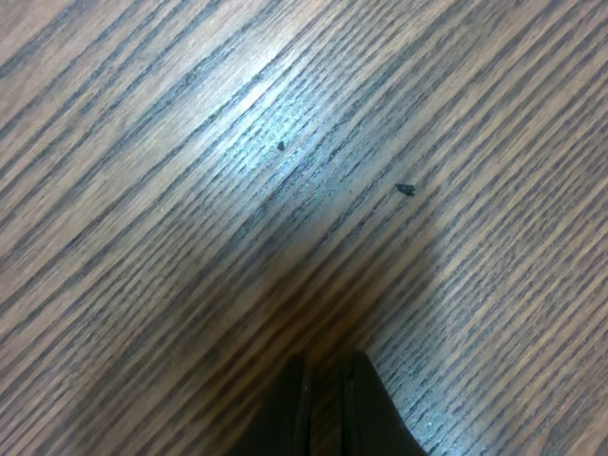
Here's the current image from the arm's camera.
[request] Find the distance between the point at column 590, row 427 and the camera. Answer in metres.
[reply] 0.099m.
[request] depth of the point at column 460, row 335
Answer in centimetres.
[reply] 9.8cm.
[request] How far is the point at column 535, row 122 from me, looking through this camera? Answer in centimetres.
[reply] 9.9cm.
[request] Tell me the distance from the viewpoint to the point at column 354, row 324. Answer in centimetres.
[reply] 9.8cm.
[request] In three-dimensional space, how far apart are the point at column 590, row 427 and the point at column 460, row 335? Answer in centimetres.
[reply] 4.1cm.
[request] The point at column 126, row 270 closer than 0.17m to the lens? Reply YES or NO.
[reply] YES.
